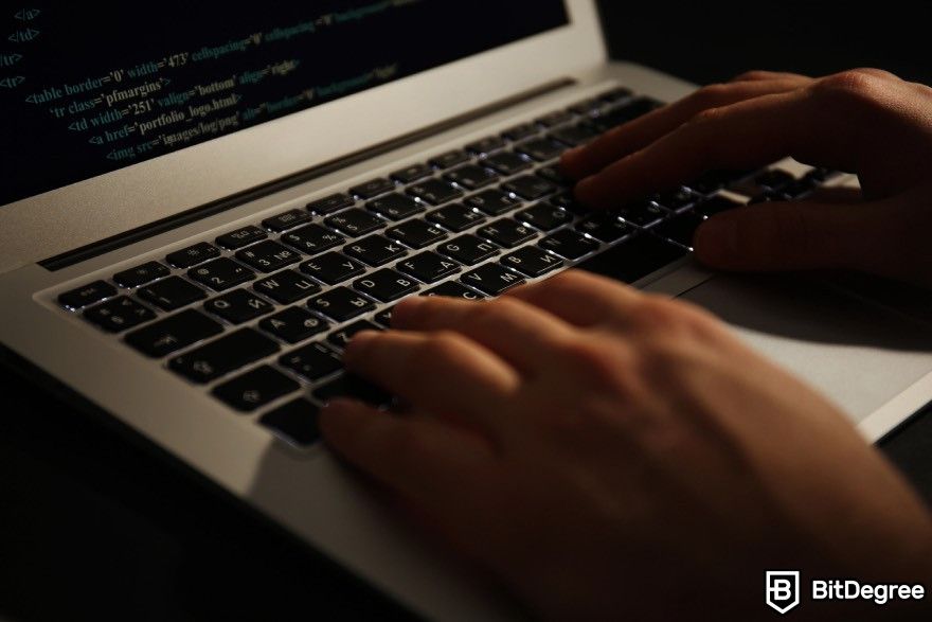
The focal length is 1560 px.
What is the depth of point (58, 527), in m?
0.424
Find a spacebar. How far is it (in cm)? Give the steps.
Position in the image: (633, 259)
Endpoints: (577, 267), (685, 249)
Apparent size = √((685 - 577)² + (267 - 249)²) = 109 px
True size ≈ 3.6 cm
Distance from the camera = focal length · true size / apparent size = 1560 · 3.6 / 109 = 51.5 cm
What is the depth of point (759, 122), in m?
0.527
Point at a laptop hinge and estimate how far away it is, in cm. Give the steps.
Position in the image: (288, 179)
Endpoints: (42, 264), (572, 82)
Apparent size = √((572 - 42)² + (264 - 82)²) = 560 px
True size ≈ 19.0 cm
Distance from the camera = focal length · true size / apparent size = 1560 · 19.0 / 560 = 52.9 cm
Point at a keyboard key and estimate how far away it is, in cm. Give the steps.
Position in the image: (222, 355)
Endpoints: (174, 371), (273, 341)
Apparent size = √((273 - 174)² + (371 - 341)²) = 103 px
True size ≈ 3.0 cm
Distance from the camera = focal length · true size / apparent size = 1560 · 3.0 / 103 = 45.4 cm
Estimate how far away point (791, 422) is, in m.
0.393
